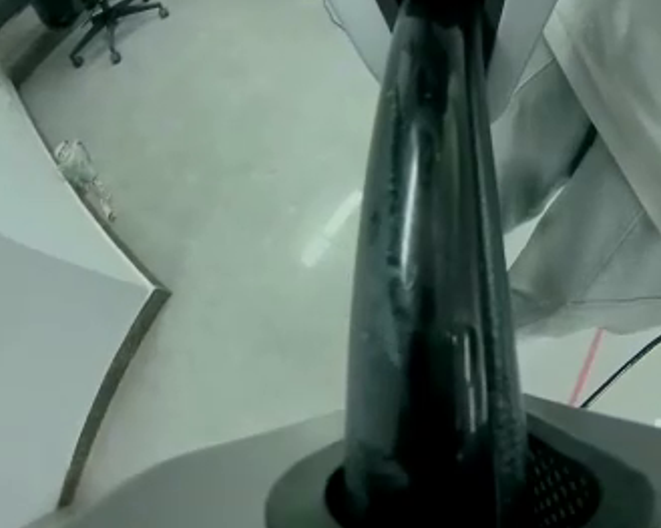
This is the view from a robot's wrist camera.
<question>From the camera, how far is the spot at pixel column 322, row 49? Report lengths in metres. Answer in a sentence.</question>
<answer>The distance between the lens and the spot at pixel column 322, row 49 is 1.401 m.</answer>
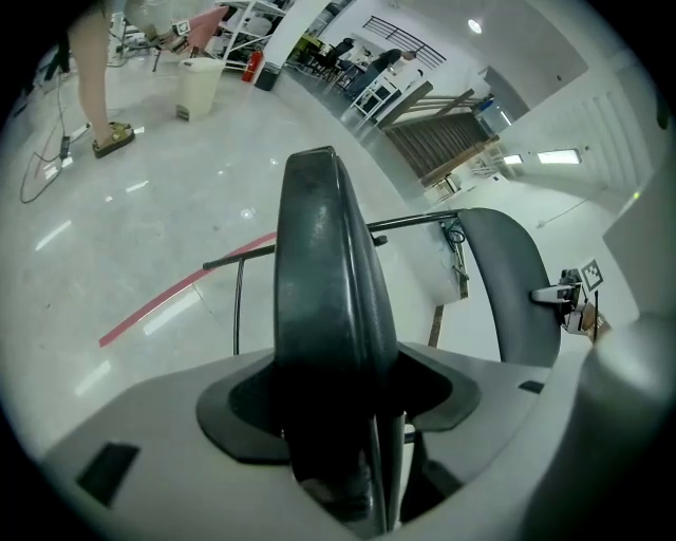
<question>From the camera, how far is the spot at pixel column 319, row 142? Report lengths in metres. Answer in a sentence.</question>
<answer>The distance between the lens and the spot at pixel column 319, row 142 is 1.402 m.</answer>
